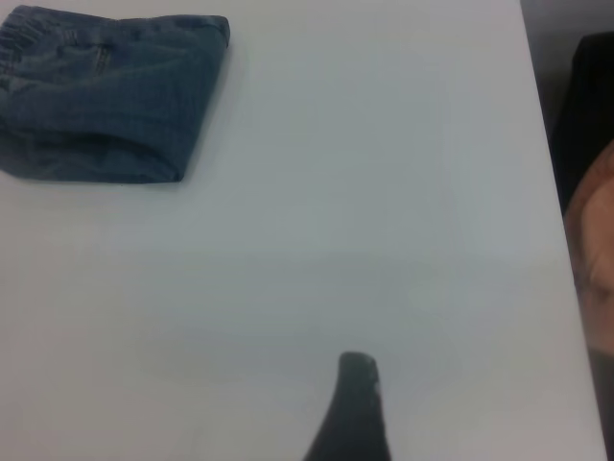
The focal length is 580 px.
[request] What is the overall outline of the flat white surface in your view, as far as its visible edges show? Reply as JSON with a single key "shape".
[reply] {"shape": "straight-edged, roughly rectangular"}
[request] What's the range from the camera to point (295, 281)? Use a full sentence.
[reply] The distance from the camera to point (295, 281) comes out to 47.1 centimeters.
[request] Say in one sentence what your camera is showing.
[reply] A piece of dark blue denim-like clothing lies folded on a plain white tabletop, with a dark gripper tip reaching in from below.
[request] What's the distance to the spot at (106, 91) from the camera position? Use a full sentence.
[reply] Along the camera's viewing axis, the spot at (106, 91) is 51.6 centimeters out.
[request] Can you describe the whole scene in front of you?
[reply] I'm looking down at a smooth, pale table with a folded dark blue garment in the upper left corner. My dark gripper tip pokes in at the bottom, and most of the table is bare. Past the table's right edge there is something black and a patch of skin-toned brown, next to a grey area.
